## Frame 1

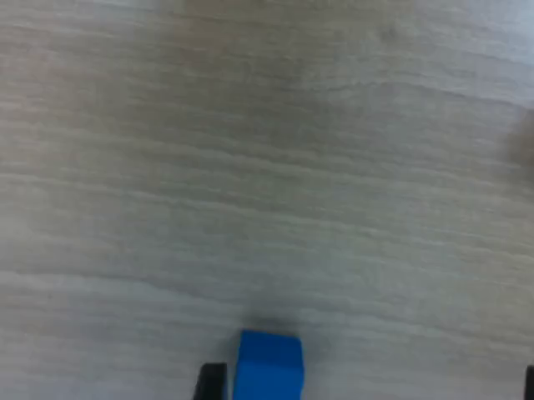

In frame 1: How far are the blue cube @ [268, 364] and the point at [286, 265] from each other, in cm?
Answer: 4.0
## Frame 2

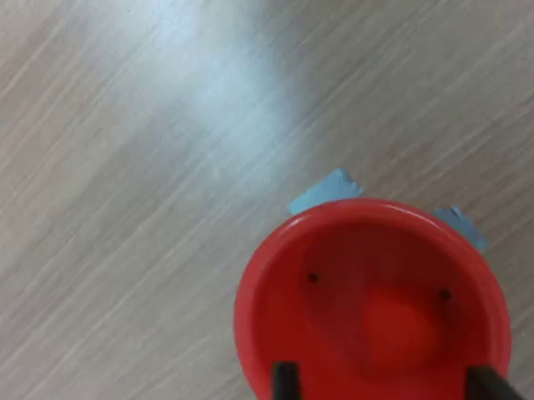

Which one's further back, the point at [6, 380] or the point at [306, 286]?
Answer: point at [6, 380]
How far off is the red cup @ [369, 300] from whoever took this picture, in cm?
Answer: 26.5
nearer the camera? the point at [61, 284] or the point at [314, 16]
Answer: point at [314, 16]
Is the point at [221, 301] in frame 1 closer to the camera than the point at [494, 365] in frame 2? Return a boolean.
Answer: false
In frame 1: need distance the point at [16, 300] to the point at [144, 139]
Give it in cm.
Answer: 8.6
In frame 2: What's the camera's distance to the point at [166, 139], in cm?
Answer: 28.8
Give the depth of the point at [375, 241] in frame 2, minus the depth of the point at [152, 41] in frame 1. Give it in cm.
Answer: 6.5
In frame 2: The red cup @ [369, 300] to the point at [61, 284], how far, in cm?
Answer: 17.1
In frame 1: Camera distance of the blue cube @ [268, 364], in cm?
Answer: 19.6
